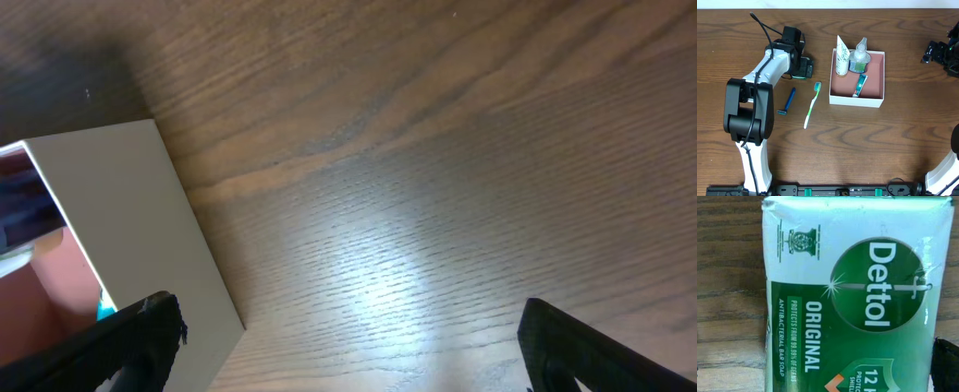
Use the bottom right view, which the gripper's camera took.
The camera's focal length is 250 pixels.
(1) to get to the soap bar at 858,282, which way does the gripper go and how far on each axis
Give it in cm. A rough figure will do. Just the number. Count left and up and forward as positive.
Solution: -2, +4, -1
